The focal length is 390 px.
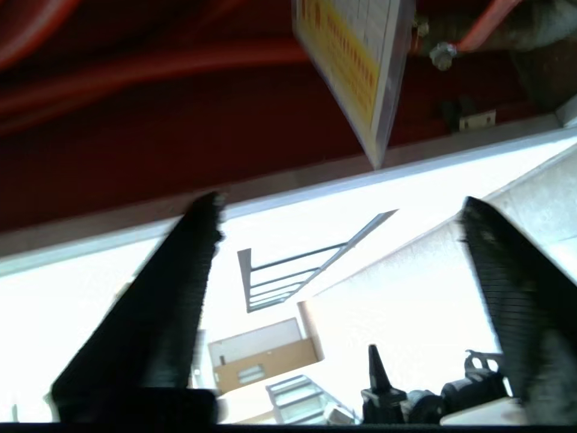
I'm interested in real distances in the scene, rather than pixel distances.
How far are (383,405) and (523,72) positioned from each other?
1.736 ft

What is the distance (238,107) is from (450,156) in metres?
0.20

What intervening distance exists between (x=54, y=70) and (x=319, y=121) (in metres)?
0.20

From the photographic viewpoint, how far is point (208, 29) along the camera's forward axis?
300mm

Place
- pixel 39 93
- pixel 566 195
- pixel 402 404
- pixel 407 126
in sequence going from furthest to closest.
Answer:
pixel 566 195 → pixel 402 404 → pixel 407 126 → pixel 39 93

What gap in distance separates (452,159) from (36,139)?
35.9 centimetres

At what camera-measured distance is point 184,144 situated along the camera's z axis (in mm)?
329

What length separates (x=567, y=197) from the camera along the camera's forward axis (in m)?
1.50

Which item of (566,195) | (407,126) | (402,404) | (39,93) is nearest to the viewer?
(39,93)

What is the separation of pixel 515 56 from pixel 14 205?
0.51 metres

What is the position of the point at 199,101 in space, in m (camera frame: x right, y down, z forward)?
(-0.075, -0.099, 0.337)

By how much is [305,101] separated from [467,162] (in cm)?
16.8

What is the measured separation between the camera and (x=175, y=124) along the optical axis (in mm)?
331

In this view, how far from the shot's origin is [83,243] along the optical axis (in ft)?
0.98

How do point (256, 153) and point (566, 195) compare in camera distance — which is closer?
point (256, 153)

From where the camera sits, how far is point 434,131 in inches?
14.62

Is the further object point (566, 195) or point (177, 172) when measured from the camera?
point (566, 195)

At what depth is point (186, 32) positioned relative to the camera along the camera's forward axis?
297mm

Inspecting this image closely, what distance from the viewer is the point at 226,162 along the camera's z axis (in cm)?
33.0

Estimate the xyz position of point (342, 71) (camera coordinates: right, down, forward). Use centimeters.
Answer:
(3.1, -8.3, 22.2)

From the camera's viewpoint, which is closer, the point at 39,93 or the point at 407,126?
the point at 39,93

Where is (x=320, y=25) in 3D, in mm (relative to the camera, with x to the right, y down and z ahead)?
(20, -117, 237)

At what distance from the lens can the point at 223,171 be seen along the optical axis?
1.079 ft
